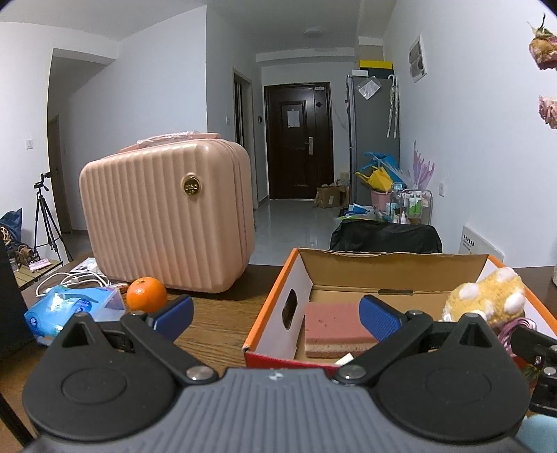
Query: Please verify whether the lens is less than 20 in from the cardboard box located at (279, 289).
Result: Yes
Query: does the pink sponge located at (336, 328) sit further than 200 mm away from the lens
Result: Yes
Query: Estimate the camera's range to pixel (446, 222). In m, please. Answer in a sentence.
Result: The camera is separated from pixel (446, 222) by 1.404 m.
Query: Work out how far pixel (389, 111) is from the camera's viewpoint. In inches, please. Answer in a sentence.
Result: The camera is separated from pixel (389, 111) by 95.1 in.
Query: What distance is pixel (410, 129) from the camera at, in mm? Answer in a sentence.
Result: Pixel (410, 129) has a depth from the camera of 2070 mm.
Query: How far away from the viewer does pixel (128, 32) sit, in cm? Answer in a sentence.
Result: The distance from the camera to pixel (128, 32) is 209.0 cm.
